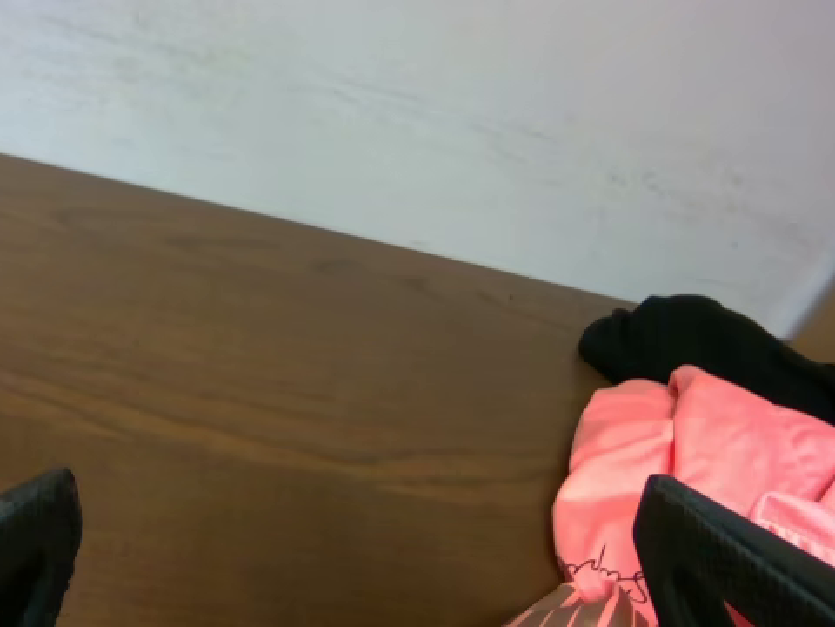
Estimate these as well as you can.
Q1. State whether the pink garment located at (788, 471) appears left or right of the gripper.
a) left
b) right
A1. b

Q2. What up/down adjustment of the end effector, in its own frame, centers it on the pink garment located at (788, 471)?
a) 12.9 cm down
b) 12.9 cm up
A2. a

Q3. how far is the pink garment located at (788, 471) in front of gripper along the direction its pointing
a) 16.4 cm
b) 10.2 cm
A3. a

